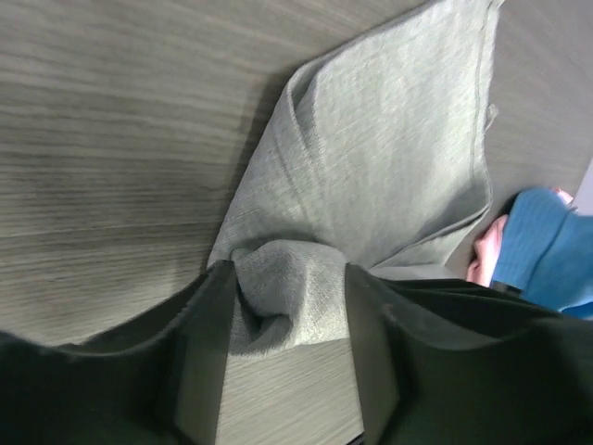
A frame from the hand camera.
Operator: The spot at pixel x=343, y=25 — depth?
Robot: approx. 0.167 m
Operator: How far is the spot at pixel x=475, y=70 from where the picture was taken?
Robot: approx. 0.260 m
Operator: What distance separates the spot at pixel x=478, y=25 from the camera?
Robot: approx. 0.240 m
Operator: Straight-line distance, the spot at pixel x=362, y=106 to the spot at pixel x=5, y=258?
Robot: approx. 0.167 m
